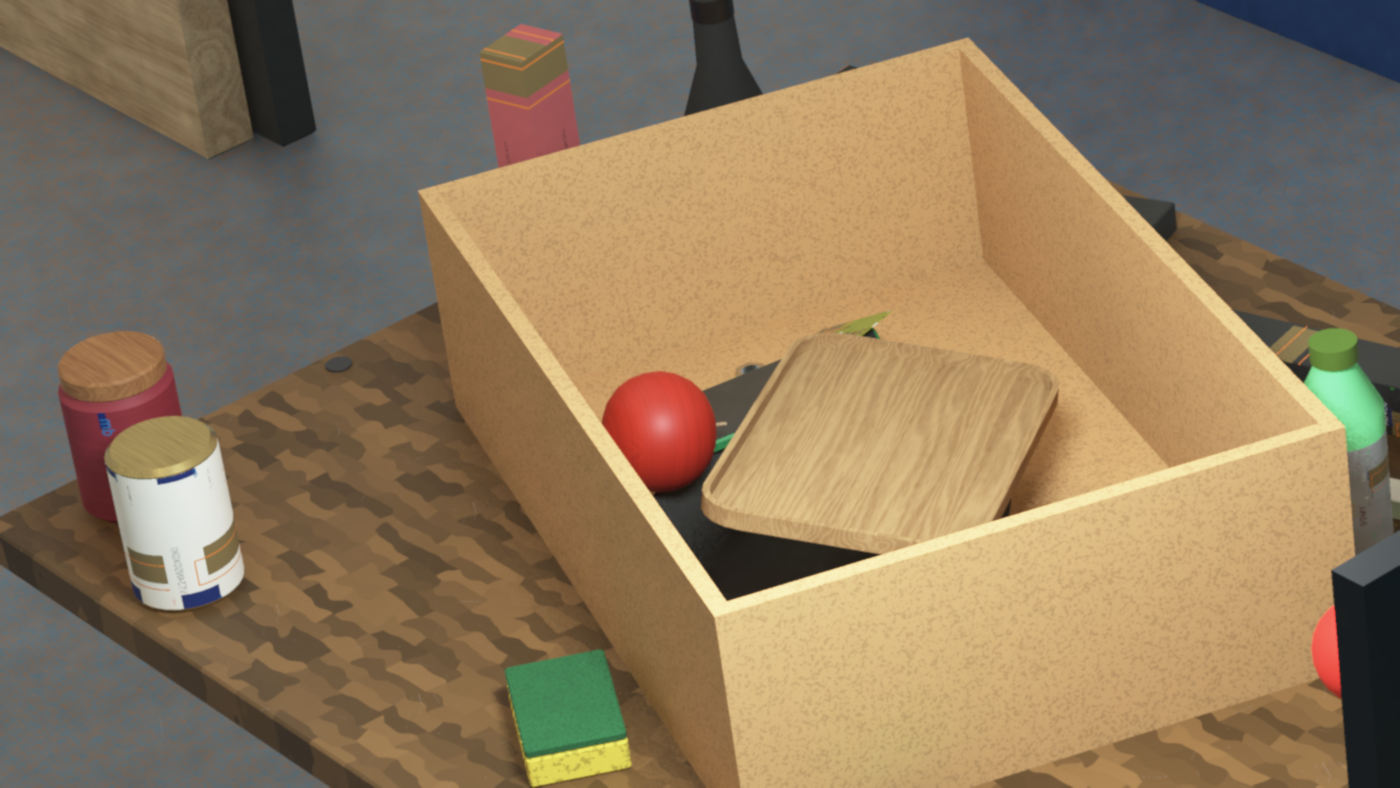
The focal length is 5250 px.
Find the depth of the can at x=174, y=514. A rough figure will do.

About 11 feet

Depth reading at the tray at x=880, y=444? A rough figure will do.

About 11 feet

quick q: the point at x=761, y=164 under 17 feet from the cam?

Yep

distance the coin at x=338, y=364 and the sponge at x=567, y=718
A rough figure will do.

About 2 feet

